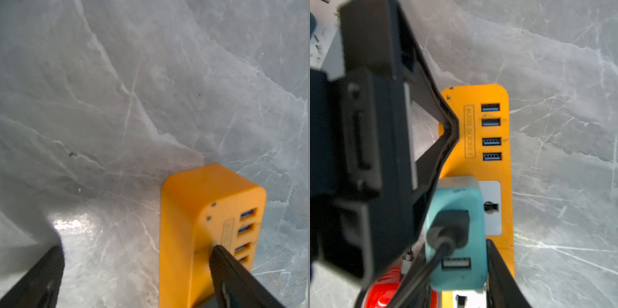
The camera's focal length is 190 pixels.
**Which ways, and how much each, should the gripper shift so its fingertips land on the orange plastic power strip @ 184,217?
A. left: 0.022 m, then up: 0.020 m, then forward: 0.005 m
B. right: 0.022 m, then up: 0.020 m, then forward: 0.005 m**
B. right: 0.022 m, then up: 0.020 m, then forward: 0.005 m

